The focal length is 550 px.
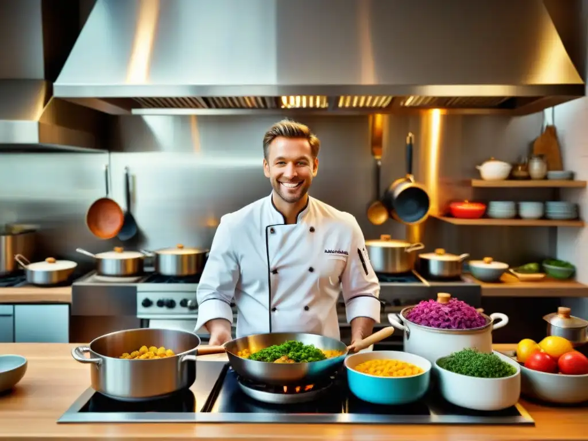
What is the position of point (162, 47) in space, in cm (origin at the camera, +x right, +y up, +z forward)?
(-71, 93, 295)

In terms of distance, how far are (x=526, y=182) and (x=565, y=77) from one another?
35.1 inches

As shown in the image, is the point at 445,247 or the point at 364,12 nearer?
the point at 364,12

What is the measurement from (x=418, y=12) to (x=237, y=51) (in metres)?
1.00

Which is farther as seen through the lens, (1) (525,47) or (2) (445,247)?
(2) (445,247)

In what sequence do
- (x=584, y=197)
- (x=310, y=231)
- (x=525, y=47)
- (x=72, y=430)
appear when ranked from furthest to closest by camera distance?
(x=584, y=197)
(x=525, y=47)
(x=310, y=231)
(x=72, y=430)

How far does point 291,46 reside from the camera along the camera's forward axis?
116 inches

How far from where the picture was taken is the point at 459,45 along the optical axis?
290 centimetres

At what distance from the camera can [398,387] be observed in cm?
152

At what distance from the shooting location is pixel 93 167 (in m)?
3.92

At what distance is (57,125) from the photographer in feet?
10.5

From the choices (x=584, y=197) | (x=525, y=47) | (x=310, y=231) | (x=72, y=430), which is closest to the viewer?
(x=72, y=430)

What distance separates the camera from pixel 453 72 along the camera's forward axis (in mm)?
2846

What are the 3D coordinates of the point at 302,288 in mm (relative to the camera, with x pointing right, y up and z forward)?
(36, -294, 2371)

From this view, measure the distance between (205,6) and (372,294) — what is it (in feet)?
5.92

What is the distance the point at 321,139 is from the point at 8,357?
2.60m

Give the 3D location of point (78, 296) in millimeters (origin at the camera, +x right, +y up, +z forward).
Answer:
(-1286, -450, 3273)

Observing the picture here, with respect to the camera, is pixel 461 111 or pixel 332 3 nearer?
pixel 332 3

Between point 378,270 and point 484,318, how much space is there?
1.76 metres

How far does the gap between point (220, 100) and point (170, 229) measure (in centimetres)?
108

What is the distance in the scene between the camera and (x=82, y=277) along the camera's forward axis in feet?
11.8

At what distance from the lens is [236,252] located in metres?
2.40

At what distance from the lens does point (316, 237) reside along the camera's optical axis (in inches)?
94.8
